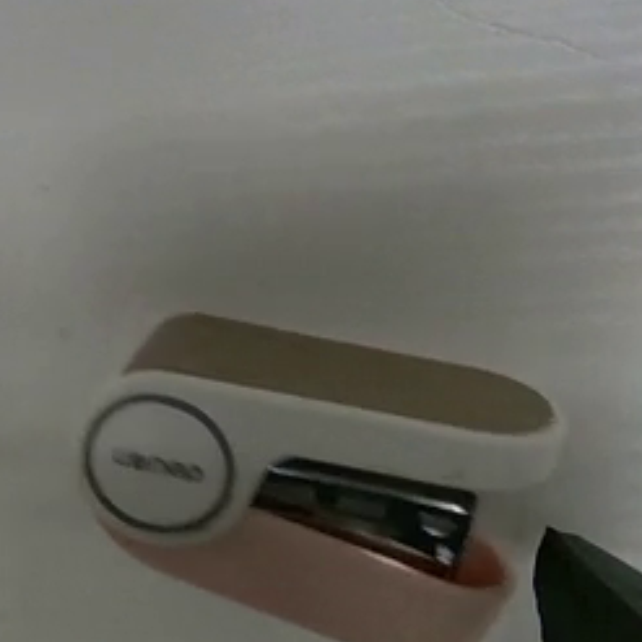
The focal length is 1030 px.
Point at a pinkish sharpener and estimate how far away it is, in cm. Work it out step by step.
Pixel: (318, 484)
Edges: (98, 400), (477, 529)
Apparent size = sqrt((477 - 98)**2 + (529 - 400)**2) = 400 px
Physical size ~ 5.5 cm
Distance = focal length * physical size / apparent size = 1030 * 5.5 / 400 = 14.2 cm
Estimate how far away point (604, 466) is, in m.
0.159
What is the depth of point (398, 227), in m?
0.149
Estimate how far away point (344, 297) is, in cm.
15.4
